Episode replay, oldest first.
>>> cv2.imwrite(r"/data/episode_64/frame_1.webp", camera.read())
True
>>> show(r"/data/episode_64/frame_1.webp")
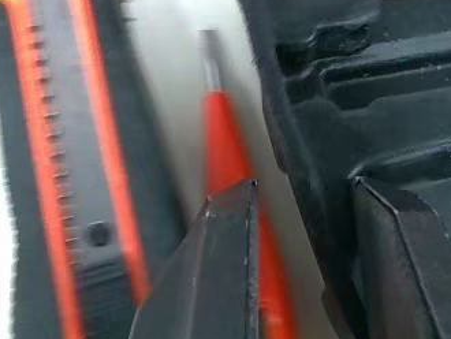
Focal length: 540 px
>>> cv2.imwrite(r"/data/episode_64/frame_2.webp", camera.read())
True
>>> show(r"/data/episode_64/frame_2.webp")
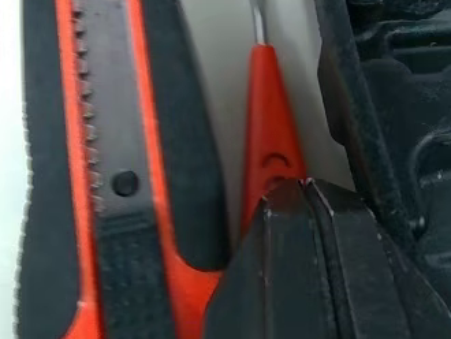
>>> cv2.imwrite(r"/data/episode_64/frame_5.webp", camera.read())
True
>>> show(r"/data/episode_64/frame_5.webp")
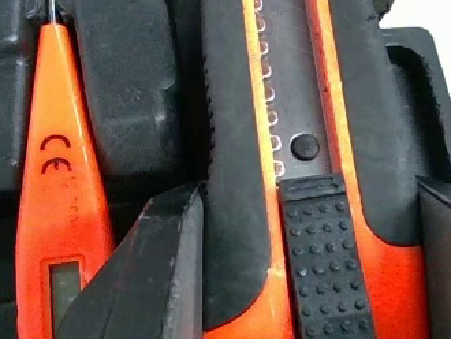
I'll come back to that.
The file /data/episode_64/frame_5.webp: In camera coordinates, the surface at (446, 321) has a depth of 8.2 cm.
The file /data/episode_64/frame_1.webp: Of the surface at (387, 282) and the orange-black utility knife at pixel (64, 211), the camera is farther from the orange-black utility knife at pixel (64, 211).
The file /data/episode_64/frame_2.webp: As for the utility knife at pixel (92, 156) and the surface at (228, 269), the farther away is the utility knife at pixel (92, 156).
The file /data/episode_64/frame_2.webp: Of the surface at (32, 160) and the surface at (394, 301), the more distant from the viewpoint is the surface at (32, 160).
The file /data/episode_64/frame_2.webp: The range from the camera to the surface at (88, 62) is 10.5 cm.
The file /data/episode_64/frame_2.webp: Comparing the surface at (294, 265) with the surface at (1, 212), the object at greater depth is the surface at (1, 212).
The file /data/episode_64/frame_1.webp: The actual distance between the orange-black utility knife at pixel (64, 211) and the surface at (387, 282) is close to 6.5 cm.
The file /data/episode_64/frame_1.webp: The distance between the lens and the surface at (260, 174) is 12.6 cm.
